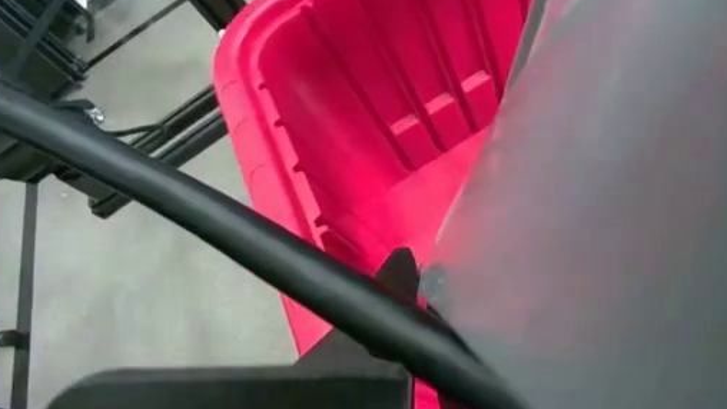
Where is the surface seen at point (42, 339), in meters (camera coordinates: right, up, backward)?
(-1.118, -0.470, -1.648)

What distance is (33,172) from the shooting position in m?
0.486

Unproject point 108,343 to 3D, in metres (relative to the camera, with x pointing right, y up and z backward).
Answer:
(-0.817, -0.446, -1.513)

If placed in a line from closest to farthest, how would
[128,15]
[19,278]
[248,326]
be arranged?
[248,326] < [19,278] < [128,15]

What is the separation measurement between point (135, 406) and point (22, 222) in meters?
2.476

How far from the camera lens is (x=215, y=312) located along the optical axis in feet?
4.606

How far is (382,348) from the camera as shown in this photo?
0.063 meters

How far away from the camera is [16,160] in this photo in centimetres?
46.4

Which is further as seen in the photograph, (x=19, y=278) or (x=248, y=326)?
(x=19, y=278)

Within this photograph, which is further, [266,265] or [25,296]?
[25,296]

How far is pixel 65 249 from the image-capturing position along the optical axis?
1828 millimetres

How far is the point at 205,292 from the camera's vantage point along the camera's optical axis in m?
1.454

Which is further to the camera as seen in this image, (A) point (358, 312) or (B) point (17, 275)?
(B) point (17, 275)

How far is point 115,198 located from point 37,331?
1485mm

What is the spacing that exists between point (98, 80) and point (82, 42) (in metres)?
0.370

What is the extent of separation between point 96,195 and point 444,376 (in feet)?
1.903

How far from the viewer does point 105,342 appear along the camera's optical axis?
1519 millimetres

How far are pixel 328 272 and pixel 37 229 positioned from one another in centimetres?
233.0

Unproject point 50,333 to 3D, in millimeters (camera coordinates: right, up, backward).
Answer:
(-1083, -448, -1640)

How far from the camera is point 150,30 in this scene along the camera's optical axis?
2.420m

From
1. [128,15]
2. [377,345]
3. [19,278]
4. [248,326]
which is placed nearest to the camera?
[377,345]

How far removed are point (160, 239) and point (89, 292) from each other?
1.046ft

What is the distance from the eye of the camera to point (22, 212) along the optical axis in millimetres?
2072
